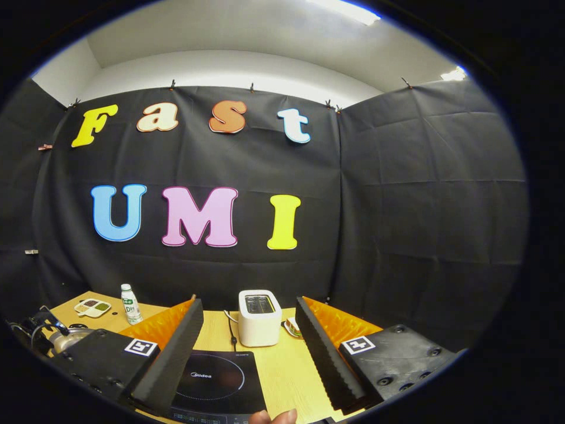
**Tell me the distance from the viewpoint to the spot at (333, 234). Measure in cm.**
Around 112.5 centimeters.

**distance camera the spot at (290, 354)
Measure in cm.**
Around 43.7 centimeters.

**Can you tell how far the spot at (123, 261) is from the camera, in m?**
0.672 meters.

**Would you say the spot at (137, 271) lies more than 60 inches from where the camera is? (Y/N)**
N.

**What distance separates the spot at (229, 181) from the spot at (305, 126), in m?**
About 0.692 meters, straight-line.

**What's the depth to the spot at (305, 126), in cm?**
I'd say 118.1 centimeters.

